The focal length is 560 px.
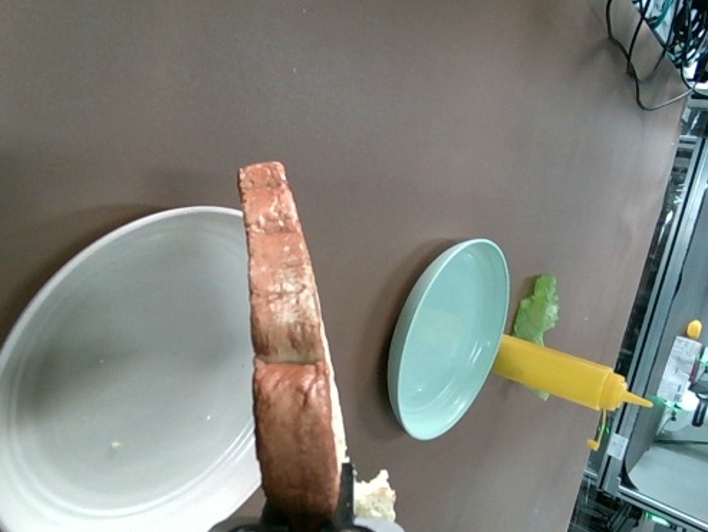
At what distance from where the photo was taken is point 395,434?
534mm

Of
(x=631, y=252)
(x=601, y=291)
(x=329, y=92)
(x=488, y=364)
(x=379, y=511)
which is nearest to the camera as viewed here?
(x=379, y=511)

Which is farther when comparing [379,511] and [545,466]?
[545,466]

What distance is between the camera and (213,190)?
0.302 metres

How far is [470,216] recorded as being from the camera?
53.9 centimetres

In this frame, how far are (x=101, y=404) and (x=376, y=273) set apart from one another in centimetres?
23.0

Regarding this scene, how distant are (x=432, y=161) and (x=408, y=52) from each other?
0.093 m

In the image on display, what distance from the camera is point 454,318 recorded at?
55.5cm

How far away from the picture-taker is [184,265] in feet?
0.944

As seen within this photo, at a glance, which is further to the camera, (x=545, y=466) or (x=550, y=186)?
(x=545, y=466)

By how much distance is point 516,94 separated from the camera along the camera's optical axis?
550 mm

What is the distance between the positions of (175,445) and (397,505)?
0.335m

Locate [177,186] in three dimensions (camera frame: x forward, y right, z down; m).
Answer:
(0.284, -0.090, -0.041)

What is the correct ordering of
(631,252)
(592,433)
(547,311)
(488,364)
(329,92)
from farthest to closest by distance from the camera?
(592,433) → (631,252) → (547,311) → (488,364) → (329,92)

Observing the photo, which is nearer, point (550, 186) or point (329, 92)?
point (329, 92)

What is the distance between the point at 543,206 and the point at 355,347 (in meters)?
0.356

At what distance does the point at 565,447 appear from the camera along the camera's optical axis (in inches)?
44.04

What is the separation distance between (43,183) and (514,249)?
1.693 feet

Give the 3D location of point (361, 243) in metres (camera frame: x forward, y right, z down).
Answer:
(0.415, 0.005, -0.016)

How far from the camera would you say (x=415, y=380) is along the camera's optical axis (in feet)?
1.716

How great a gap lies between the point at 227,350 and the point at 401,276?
0.186 m

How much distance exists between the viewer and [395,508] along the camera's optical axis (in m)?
0.575

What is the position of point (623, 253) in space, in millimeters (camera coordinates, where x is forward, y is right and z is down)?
(1082, 524, -23)
